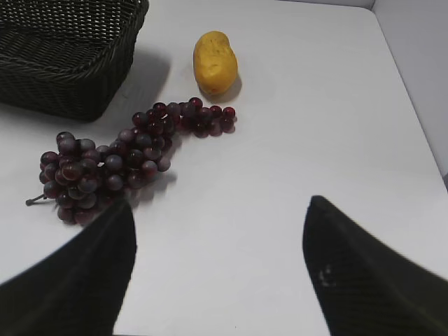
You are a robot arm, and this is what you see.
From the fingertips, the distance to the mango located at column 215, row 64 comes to fifteen inches.
